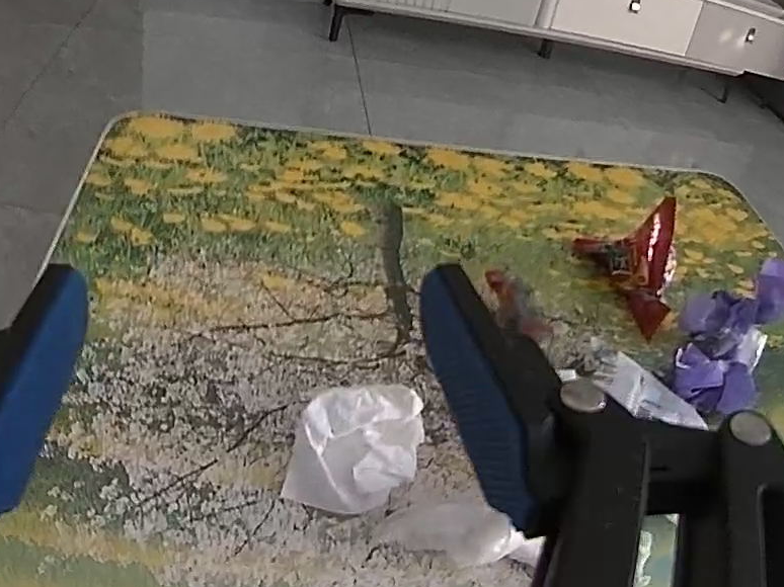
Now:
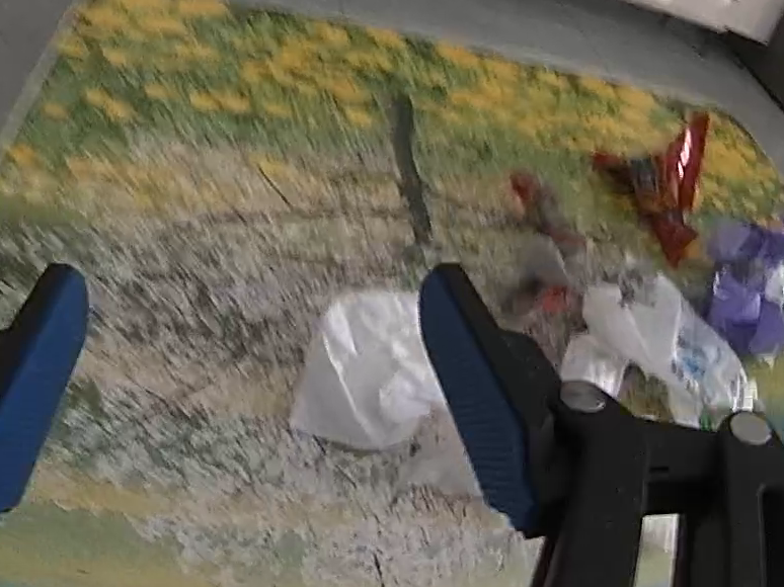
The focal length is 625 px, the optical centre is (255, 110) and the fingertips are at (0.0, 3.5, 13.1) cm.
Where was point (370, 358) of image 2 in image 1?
[345, 441]
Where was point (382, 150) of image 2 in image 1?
[372, 258]
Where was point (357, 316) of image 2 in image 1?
[333, 407]
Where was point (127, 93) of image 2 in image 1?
[146, 219]
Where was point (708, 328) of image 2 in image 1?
[673, 396]
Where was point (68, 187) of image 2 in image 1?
[98, 305]
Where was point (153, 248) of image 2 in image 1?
[171, 355]
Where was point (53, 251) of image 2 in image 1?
[87, 360]
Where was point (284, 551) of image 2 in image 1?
out of view
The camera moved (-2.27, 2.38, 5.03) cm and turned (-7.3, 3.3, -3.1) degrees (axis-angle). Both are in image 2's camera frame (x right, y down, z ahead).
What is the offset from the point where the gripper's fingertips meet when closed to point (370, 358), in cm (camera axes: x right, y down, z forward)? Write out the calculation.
Same point in image 1: (345, 441)
Lens distortion: noticeable, but triangulation still works here
Without the rotation = (345, 441) rotated by (7.3, -3.3, 3.1) degrees = (290, 347)
Parallax in x = 290 - 370 = -80 px
Pixels from centre = 290 - 255 = 35 px
Depth = (focal length * move right - pixels from centre * move ahead) / parallax = (625 * (-2.27) - 35 * 5.03) / (-80) = (-1418.75 - 176.05) / (-80) = -1594.8 / (-80) = 19.9 cm
Right of the camera ~ 4.0 cm
Down from the camera ~ 8.6 cm
From the fingertips = (right, down, depth) - fingertips = (4.0, 8.6, 19.9) - (0.0, 3.5, 13.1) = (4.0, 5.1, 6.8) cm
If I closed now, would that point be between the fingertips? no
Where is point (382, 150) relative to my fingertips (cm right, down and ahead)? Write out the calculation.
Same point in image 1: (372, 258)
Lens distortion: small
Without the rotation = (372, 258) rotated by (7.3, -3.3, 3.1) degrees = (327, 180)
Parallax in x = 327 - 382 = -55 px
Pixels from centre = 327 - 255 = 72 px
Depth = (focal length * move right - pixels from centre * move ahead) / parallax = (625 * (-2.27) - 72 * 5.03) / (-55) = (-1418.75 - 362.16) / (-55) = -1780.91 / (-55) = 32.4 cm
Right of the camera = (x - centre x) * depth / focal length = (382 - 255) * 32.4 / 625 = 6.6 cm
Down from the camera = (y - centre y) * depth / focal length = (150 - 110) * 32.4 / 625 = 2.1 cm
From the fingertips = (right, down, depth) - fingertips = (6.6, 2.1, 32.4) - (0.0, 3.5, 13.1) = (6.6, -1.4, 19.3) cm
If I closed now, would that point be between the fingertips? no
